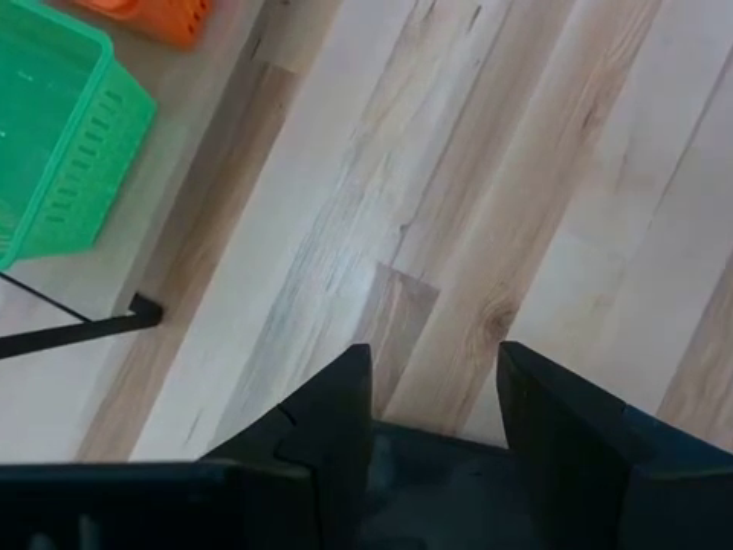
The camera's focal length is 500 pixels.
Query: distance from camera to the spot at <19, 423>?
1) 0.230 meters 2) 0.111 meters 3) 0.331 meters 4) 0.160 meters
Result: 3) 0.331 meters
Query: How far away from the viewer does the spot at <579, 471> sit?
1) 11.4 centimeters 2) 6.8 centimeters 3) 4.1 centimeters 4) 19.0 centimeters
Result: 2) 6.8 centimeters
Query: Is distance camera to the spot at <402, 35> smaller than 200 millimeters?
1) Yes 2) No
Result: 2) No
